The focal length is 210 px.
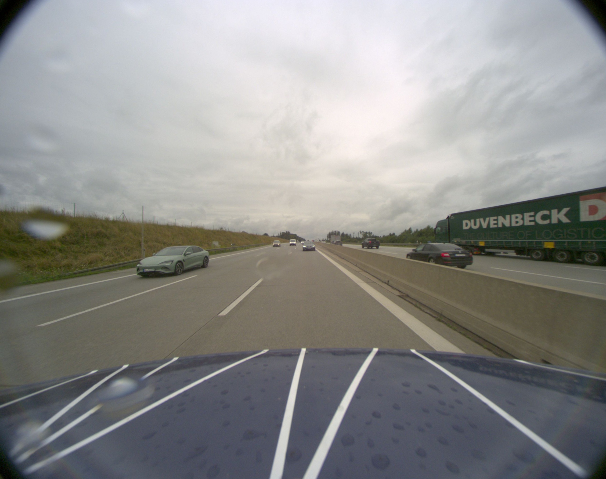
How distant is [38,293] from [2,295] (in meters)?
1.34

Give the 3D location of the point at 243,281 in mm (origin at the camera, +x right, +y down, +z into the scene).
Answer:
(-2633, 1678, 9167)

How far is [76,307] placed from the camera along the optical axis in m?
6.11

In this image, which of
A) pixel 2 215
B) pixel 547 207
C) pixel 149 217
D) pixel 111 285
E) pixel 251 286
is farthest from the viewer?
pixel 149 217

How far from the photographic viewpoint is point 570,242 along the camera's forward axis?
12.1 metres

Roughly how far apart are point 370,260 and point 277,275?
14.5 feet

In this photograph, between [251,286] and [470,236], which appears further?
[470,236]

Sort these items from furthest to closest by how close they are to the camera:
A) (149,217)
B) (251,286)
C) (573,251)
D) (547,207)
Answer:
(149,217)
(547,207)
(573,251)
(251,286)

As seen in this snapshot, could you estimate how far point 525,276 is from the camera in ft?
31.0

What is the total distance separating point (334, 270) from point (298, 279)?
2.86 m

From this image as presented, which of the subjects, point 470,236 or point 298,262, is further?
point 470,236

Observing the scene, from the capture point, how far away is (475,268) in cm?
876

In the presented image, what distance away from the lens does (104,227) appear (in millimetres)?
20759

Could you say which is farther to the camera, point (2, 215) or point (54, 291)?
point (2, 215)

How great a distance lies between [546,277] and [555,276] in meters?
0.71

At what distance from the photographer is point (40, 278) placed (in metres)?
10.4

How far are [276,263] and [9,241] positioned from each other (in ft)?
53.6

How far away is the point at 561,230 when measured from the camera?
12463 millimetres

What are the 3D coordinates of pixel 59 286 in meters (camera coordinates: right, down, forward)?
(-10.96, 1.99, 9.54)

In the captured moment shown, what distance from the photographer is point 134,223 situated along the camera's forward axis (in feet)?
82.5

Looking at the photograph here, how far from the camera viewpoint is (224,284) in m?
8.60

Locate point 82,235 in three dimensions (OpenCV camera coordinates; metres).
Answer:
(-18.49, -0.51, 17.78)

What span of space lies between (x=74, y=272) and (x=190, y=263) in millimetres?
6555
